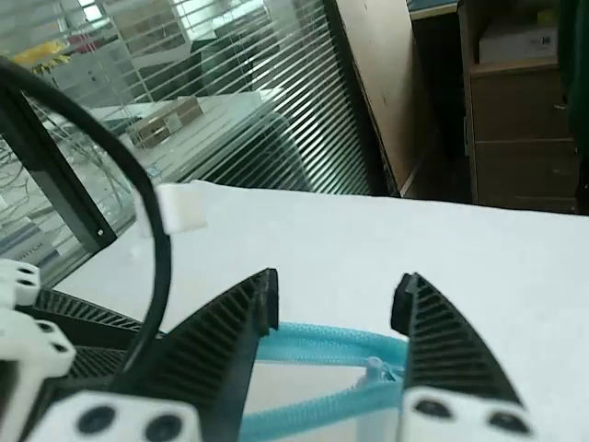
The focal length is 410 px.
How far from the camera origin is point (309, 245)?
530mm

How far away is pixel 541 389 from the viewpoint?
0.315 m

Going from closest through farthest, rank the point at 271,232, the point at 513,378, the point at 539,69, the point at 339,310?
the point at 513,378
the point at 339,310
the point at 271,232
the point at 539,69

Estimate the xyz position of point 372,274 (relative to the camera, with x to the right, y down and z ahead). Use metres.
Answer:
(0.077, 0.059, 0.459)

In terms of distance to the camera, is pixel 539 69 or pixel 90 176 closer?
pixel 90 176

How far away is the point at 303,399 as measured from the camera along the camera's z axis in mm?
363

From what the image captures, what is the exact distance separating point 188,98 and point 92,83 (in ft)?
0.677

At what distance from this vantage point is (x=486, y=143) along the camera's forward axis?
123.9cm

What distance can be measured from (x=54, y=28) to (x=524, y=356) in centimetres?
80.8

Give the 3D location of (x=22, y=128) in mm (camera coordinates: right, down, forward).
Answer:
(-424, -141, 629)

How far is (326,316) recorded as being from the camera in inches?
16.95

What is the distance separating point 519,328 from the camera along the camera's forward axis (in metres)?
0.360

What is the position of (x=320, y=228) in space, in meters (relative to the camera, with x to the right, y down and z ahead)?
(0.024, 0.010, 0.552)

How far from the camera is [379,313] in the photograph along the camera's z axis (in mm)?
414

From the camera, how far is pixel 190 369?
0.288 ft

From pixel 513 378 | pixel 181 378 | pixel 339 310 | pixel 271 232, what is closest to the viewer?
pixel 181 378

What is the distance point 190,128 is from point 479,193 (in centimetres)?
93.4

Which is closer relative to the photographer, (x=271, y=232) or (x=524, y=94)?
(x=271, y=232)

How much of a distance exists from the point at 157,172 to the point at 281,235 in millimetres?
429

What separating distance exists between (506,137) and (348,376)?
1067mm

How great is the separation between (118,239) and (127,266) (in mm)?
99

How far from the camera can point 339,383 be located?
14.41 inches

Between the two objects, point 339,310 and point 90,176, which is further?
point 90,176
